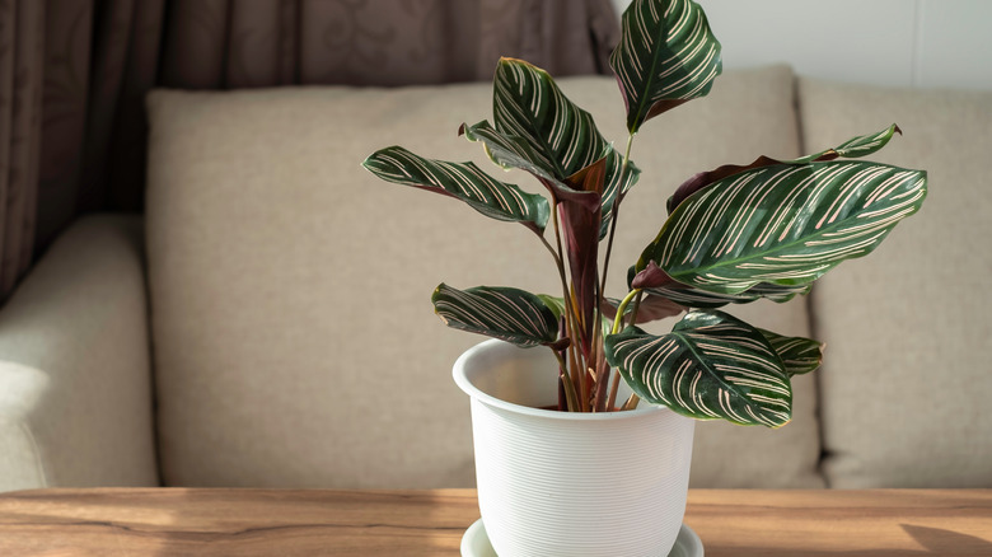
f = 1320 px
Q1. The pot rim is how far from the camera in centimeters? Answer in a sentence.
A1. By my estimate, the pot rim is 70.7 cm from the camera.

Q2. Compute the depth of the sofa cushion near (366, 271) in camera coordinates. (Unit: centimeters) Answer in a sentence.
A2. The distance between the camera and the sofa cushion near (366, 271) comes out to 128.6 cm.

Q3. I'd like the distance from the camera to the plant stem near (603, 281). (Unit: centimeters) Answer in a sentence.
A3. The distance between the camera and the plant stem near (603, 281) comes out to 73.8 cm.

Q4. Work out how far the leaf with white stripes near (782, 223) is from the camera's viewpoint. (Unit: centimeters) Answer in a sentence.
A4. The scene depth at the leaf with white stripes near (782, 223) is 66.2 cm.

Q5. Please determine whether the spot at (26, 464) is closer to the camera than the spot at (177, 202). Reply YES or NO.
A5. YES

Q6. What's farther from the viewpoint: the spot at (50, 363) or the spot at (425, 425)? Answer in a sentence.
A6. Of the spot at (50, 363) and the spot at (425, 425), the camera is farther from the spot at (425, 425).

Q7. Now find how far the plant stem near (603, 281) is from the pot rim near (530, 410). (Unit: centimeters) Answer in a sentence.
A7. From the pot rim near (530, 410) to the plant stem near (603, 281) it is 8.6 cm.

